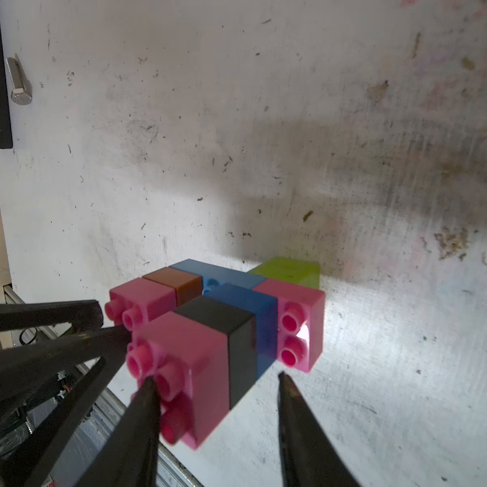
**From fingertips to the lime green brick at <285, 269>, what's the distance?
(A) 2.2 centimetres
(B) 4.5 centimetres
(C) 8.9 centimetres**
(C) 8.9 centimetres

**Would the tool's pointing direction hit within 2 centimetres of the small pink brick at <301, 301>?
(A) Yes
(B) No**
(B) No

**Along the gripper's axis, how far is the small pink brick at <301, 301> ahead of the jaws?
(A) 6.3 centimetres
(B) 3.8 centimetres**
(B) 3.8 centimetres

